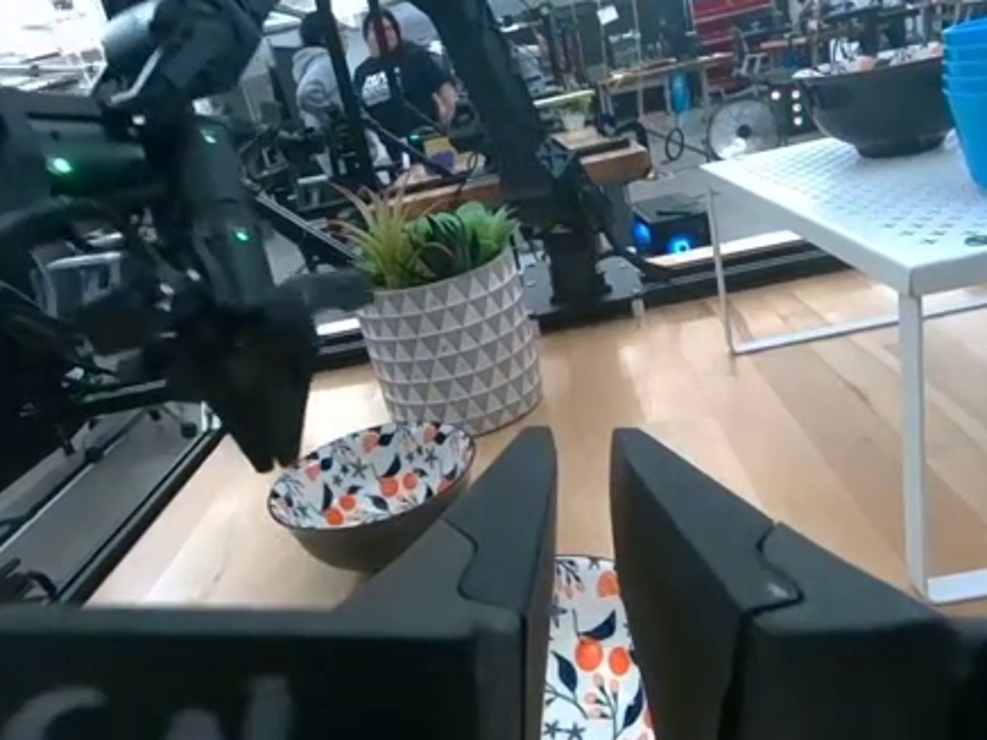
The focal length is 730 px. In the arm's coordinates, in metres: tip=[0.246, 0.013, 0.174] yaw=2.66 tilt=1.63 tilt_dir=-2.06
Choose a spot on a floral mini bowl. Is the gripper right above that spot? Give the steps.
Floral mini bowl: at (596, 729)
Where the gripper would land: below the image
Error right in the image: about -0.014 m
Error up in the image: about 0.130 m
Image right, in the arm's axes = (cos(yaw), sin(yaw)) = (cos(2.66), sin(2.66)) = (-0.886, 0.463)
Image up, in the arm's axes = (-sin(yaw), cos(yaw)) = (-0.463, -0.886)
Move = error right * image right + error up * image up = -0.014 * (-0.886, 0.463) + 0.130 * (-0.463, -0.886) = (-0.048, -0.122) m
New position = tip + move = (0.246, 0.013) + (-0.048, -0.122) = (0.198, -0.109) m
Length of the move = sqrt((-0.048)^2 + (-0.122)^2) = 0.131 m
Lined up (within 0.02 m)? 0.131 >= 0.02, so no
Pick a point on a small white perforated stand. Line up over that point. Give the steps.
Small white perforated stand: at (899, 216)
Where the gripper would land: below the image
Error right in the image: about 0.167 m
Error up in the image: about 0.244 m
Image right, in the arm's axes = (cos(yaw), sin(yaw)) = (cos(2.66), sin(2.66)) = (-0.886, 0.463)
Image up, in the arm's axes = (-sin(yaw), cos(yaw)) = (-0.463, -0.886)
Move = error right * image right + error up * image up = 0.167 * (-0.886, 0.463) + 0.244 * (-0.463, -0.886) = (-0.261, -0.139) m
New position = tip + move = (0.246, 0.013) + (-0.261, -0.139) = (-0.015, -0.126) m
Length of the move = sqrt((-0.261)^2 + (-0.139)^2) = 0.296 m
Already lined up (within 0.02 m)? 0.296 >= 0.02, so no
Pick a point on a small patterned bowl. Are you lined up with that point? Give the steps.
Small patterned bowl: at (361, 494)
Where the gripper would land: below the image
Error right in the image: about -0.143 m
Error up in the image: about 0.330 m
Image right, in the arm's axes = (cos(yaw), sin(yaw)) = (cos(2.66), sin(2.66)) = (-0.886, 0.463)
Image up, in the arm's axes = (-sin(yaw), cos(yaw)) = (-0.463, -0.886)
Move = error right * image right + error up * image up = -0.143 * (-0.886, 0.463) + 0.330 * (-0.463, -0.886) = (-0.026, -0.359) m
New position = tip + move = (0.246, 0.013) + (-0.026, -0.359) = (0.220, -0.346) m
Length of the move = sqrt((-0.026)^2 + (-0.359)^2) = 0.360 m
Lined up (within 0.02 m)? 0.360 >= 0.02, so no
